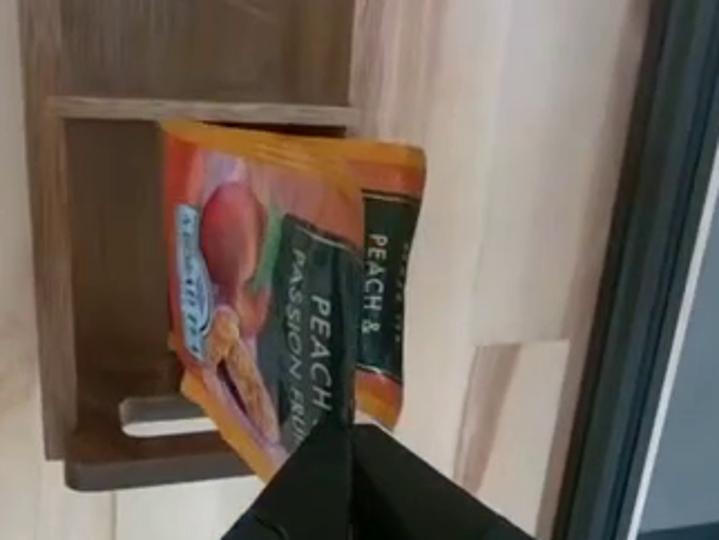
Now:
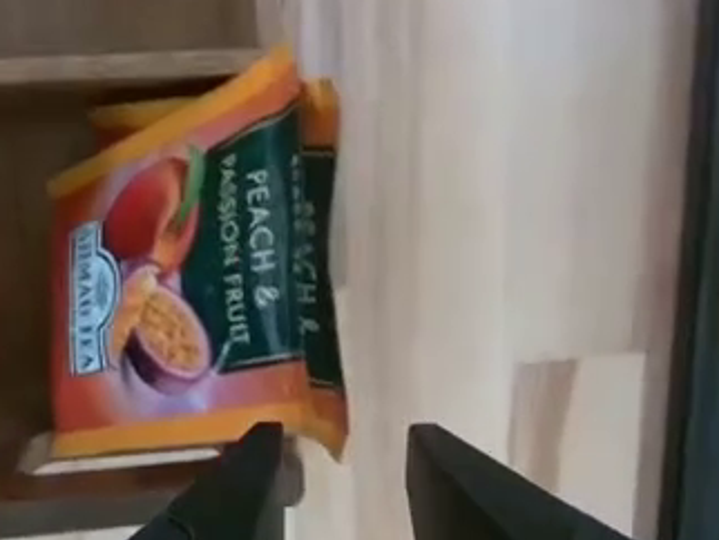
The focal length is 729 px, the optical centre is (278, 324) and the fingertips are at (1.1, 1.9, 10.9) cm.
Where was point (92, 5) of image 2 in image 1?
[178, 32]
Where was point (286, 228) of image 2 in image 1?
[391, 278]
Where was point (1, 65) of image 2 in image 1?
[142, 105]
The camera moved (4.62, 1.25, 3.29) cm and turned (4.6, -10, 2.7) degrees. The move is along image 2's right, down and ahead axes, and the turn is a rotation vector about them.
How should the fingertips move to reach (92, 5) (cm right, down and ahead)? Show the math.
Match in image 1: (178, 32)
Lens distortion: small
Without the rotation = (178, 32) rotated by (-4.6, 10, -2.7) degrees = (295, 102)
Shift in x = 295 - 92 = 203 px
Pixels from centre = 295 - 278 = 17 px
Depth = (focal length · move right - pixels from centre · move ahead) / shift = (729 · 4.62 - 17 · 3.29) / 203 = (3367.98 - 55.93) / 203 = 3312.05 / 203 = 16.3 cm
Right of the camera = (x - centre x) · depth / focal length = (92 - 278) · 16.3 / 729 = -4.2 cm
Down from the camera = (y - centre y) · depth / focal length = (5 - 324) · 16.3 / 729 = -7.1 cm
From the fingertips = (right, down, depth) - fingertips = (-4.2, -7.1, 16.3) - (1.1, 1.9, 10.9) = (-5.3, -9.0, 5.4) cm
Between the fingers? no
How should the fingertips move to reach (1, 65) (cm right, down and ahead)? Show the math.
Match in image 1: (142, 105)
Lens distortion: small
Without the rotation = (142, 105) rotated by (-4.6, 10, -2.7) degrees = (264, 174)
Shift in x = 264 - 1 = 263 px
Pixels from centre = 264 - 278 = -14 px
Depth = (focal length · move right - pixels from centre · move ahead) / shift = (729 · 4.62 - (-14) · 3.29) / 263 = (3367.98 - (-46.06)) / 263 = 3414.04 / 263 = 13.0 cm
Right of the camera = (x - centre x) · depth / focal length = (1 - 278) · 13.0 / 729 = -4.9 cm
Down from the camera = (y - centre y) · depth / focal length = (65 - 324) · 13.0 / 729 = -4.6 cm
From the fingertips = (right, down, depth) - fingertips = (-4.9, -4.6, 13.0) - (1.1, 1.9, 10.9) = (-6.0, -6.5, 2.1) cm
Between the fingers? no
